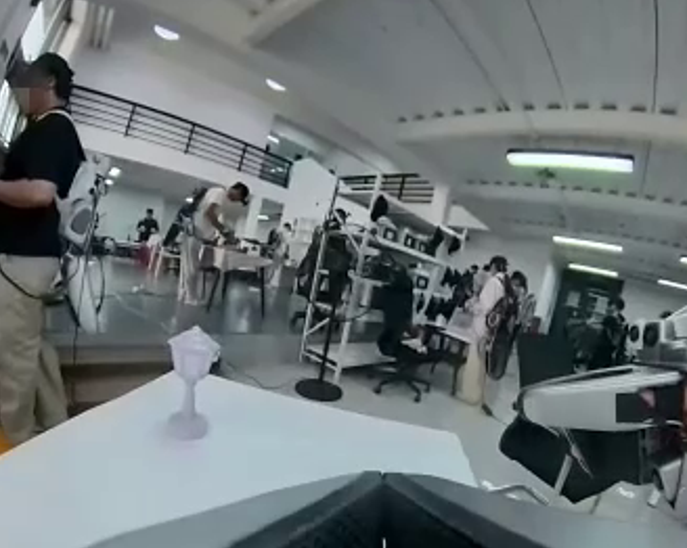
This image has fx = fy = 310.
Estimate how far from the lens the surface at (436, 438) is. Reply in plain English.
Answer:
0.64 m or so.
I'd like to know how much farther the surface at (384, 331) is than the surface at (501, 509) from where the camera is. Reply in plain English.
Answer:
Approximately 3.07 m.
The surface at (422, 415) is it farther from camera than the surface at (300, 350)?
Answer:
no
What's the range from the camera to the surface at (621, 116)? Reply in plain English.
Answer:
It's roughly 1.96 m from the lens.
For this image, is the surface at (553, 49) less than 4 m away from the camera?
Answer:
yes
